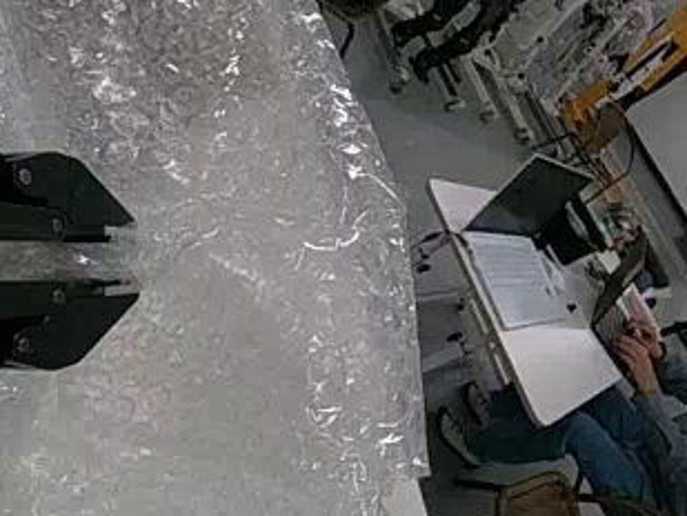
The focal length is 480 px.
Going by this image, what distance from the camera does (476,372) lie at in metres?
2.164

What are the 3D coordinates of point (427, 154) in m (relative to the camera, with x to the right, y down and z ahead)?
(0.499, -0.616, 2.886)

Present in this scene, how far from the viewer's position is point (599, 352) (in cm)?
135.0

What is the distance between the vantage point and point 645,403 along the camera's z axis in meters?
1.388

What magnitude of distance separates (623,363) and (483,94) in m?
2.979

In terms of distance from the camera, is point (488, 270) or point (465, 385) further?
point (465, 385)

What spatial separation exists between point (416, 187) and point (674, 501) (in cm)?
171.5

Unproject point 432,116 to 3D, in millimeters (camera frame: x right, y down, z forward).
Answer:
(581, -930, 3186)

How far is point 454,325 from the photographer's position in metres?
2.197

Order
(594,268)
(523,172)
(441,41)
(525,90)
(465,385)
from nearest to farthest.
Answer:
(523,172), (594,268), (465,385), (441,41), (525,90)

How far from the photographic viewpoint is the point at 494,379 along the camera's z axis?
7.155 feet

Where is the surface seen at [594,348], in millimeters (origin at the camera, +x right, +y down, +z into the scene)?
(691, 248, 1341)

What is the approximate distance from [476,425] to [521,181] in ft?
4.241

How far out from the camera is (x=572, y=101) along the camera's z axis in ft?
19.140

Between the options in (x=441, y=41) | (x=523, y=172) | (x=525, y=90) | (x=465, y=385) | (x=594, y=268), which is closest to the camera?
(x=523, y=172)

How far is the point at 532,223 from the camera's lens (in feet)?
4.211

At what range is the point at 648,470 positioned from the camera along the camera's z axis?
1.520 metres

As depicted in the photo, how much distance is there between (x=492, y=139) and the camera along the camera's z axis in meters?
3.772

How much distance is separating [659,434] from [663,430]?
20mm

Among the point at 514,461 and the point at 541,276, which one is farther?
the point at 514,461

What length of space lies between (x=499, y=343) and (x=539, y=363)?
13.8 centimetres

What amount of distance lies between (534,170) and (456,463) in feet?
4.269
